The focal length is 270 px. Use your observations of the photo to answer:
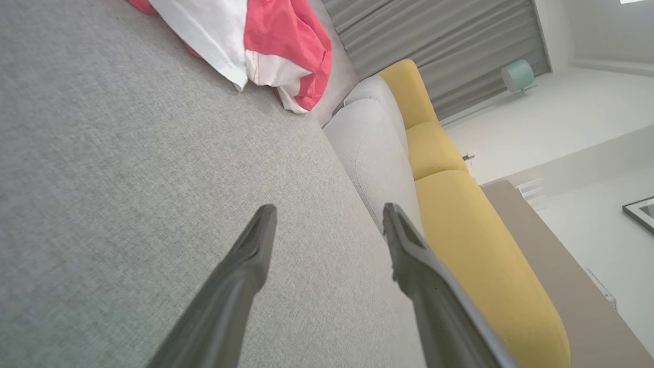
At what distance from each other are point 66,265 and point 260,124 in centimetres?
17.9

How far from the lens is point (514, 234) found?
1.39m

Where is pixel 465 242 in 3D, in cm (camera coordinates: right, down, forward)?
(55.2, 23.3, 105.8)

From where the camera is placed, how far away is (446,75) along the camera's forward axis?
339.0cm

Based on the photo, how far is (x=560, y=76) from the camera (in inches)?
115.41

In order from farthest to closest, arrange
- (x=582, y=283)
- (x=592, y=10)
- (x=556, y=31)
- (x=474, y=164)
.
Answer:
(x=556, y=31) > (x=592, y=10) > (x=474, y=164) > (x=582, y=283)

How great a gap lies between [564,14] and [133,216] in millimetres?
4280

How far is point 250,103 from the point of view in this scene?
25.3 centimetres

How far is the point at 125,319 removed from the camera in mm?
115

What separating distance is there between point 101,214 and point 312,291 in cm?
15.9

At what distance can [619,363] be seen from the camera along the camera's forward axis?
74.2cm

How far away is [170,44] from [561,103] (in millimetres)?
3141

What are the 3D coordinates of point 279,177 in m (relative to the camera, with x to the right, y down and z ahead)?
(-0.043, -0.005, 0.246)

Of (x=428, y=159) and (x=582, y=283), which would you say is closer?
(x=582, y=283)

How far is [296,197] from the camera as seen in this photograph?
0.847 ft

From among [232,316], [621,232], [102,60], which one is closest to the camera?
[232,316]

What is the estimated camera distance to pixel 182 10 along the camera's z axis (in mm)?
180

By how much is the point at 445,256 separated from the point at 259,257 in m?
1.10

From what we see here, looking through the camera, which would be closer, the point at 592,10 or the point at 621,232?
the point at 621,232

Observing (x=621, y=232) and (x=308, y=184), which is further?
(x=621, y=232)

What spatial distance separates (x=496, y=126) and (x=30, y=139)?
3.12m

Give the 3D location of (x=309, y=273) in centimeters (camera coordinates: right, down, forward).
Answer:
(-1.5, 7.8, 23.1)

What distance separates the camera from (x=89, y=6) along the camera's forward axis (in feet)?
0.50
